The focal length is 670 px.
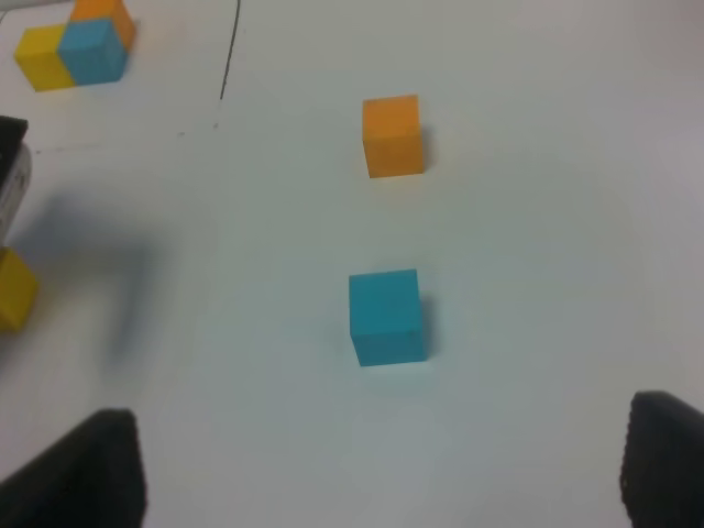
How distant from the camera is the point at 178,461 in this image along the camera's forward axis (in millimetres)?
378

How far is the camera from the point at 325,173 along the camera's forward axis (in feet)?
1.663

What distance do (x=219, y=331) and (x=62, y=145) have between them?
244 mm

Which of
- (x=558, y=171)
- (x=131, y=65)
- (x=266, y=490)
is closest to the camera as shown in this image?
(x=266, y=490)

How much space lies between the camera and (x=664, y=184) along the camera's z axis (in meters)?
0.454

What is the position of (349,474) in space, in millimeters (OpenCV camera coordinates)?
(-3, 112, 360)

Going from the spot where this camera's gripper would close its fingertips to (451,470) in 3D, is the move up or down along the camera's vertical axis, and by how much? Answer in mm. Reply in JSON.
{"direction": "down", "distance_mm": 78}

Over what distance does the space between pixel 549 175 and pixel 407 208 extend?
102mm

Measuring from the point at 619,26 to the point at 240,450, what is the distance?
0.455 m

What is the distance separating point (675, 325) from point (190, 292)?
30.2 centimetres

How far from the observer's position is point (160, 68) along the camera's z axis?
612 mm

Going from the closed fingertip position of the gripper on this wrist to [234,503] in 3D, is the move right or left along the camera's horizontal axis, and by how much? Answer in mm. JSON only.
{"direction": "left", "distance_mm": 66}

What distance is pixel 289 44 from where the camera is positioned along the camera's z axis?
613mm

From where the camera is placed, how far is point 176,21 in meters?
0.658

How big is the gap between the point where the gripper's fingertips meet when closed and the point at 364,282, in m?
0.261

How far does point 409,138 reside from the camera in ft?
1.507

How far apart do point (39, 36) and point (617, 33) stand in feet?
1.624

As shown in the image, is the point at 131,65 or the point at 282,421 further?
the point at 131,65

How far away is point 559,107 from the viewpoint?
1.684 ft

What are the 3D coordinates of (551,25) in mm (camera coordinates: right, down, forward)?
(168, -204, 577)

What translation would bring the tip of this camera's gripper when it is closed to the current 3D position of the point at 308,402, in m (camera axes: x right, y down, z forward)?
(-0.029, 0.050, 0.270)

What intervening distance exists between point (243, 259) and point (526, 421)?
217mm

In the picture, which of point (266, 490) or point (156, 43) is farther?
point (156, 43)

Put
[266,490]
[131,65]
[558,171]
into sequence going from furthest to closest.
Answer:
[131,65] > [558,171] > [266,490]

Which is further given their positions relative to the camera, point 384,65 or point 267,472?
point 384,65

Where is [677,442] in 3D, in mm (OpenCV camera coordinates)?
(48, 27, 101)

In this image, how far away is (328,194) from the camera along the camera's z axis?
49.2 centimetres
